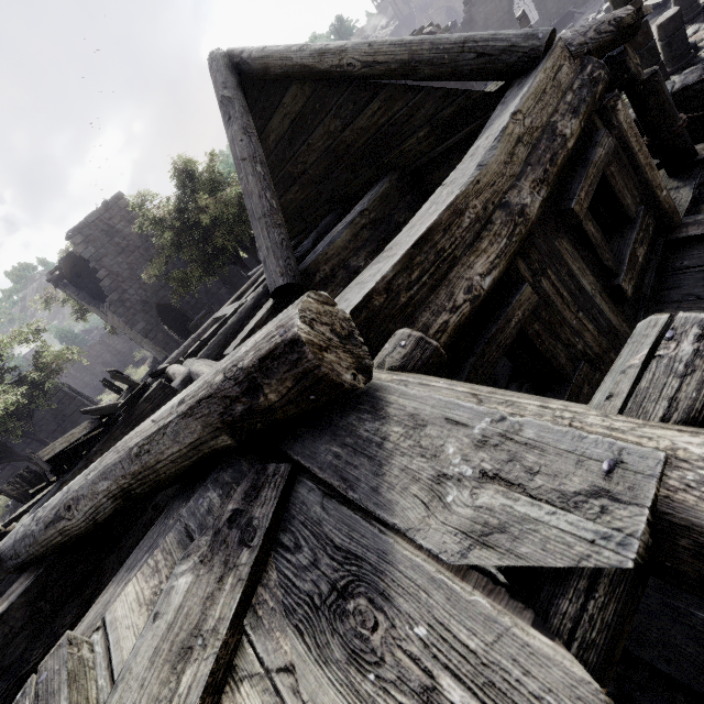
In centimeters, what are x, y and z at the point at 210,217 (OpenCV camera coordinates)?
(-641, -611, 1597)

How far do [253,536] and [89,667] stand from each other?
0.85 m

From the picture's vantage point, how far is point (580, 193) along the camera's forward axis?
3539 mm

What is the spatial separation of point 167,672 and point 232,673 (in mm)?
230

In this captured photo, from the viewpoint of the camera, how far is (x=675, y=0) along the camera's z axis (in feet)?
38.7

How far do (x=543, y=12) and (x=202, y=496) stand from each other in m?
40.6

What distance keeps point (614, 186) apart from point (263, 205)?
4.30 m

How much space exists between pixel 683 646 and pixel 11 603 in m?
5.39

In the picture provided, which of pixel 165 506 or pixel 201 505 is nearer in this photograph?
pixel 201 505

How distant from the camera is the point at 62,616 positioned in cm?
329

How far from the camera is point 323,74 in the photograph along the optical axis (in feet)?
16.9

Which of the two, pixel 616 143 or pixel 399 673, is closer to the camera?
pixel 399 673

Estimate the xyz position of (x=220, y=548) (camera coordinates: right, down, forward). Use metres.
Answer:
(-0.51, 0.77, 1.38)

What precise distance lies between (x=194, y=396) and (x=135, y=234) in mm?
24616

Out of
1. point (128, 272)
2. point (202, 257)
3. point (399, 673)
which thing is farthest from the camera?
point (128, 272)

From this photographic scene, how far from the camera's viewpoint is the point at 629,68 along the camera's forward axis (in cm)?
502

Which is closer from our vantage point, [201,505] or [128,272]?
[201,505]

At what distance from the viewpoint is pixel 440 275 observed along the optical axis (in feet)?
8.86

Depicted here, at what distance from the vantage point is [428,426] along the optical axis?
49.3 inches

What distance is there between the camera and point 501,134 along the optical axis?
3.16 metres

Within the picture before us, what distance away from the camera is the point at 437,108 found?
4711mm

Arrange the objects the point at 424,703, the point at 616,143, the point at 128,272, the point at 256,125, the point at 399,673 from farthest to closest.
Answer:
the point at 128,272 → the point at 256,125 → the point at 616,143 → the point at 399,673 → the point at 424,703

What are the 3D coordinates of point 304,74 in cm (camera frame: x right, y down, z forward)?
(-72, -420, 532)
